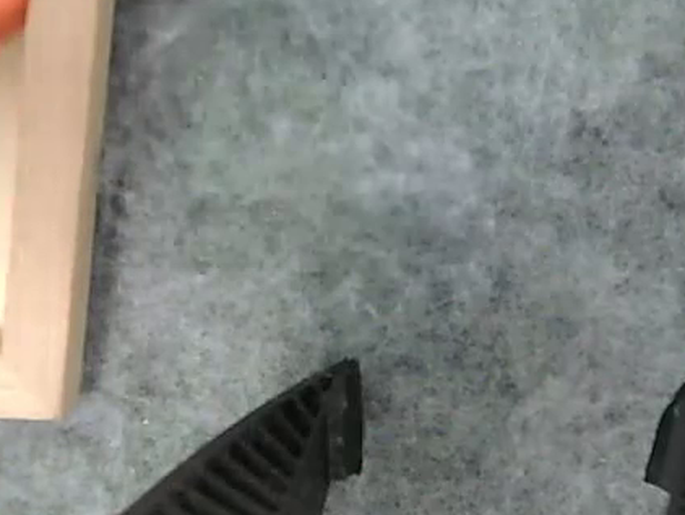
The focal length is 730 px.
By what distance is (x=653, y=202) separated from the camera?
123 millimetres

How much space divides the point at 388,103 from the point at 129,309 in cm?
5.3

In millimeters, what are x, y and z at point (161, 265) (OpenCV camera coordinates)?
(-29, 1, 121)

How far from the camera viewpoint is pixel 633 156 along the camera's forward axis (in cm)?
12.2

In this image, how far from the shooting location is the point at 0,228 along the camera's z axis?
118 mm

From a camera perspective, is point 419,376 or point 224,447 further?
point 419,376

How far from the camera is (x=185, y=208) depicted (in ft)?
0.39

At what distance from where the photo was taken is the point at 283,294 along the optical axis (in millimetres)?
122

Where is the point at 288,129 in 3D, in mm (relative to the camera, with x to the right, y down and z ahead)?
(-9, -20, 118)

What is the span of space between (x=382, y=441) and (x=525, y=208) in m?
0.05

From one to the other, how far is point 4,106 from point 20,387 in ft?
0.14

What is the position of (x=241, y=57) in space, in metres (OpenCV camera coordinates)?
(-0.016, -0.031, 0.117)

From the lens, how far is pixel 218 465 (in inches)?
3.97

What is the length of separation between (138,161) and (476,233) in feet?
0.18

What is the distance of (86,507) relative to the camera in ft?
0.41

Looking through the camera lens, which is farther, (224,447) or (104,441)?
(104,441)

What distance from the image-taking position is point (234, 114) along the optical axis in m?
0.12

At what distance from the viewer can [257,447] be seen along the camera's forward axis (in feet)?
0.34

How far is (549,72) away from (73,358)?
89 millimetres

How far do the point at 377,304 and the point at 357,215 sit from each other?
15 mm
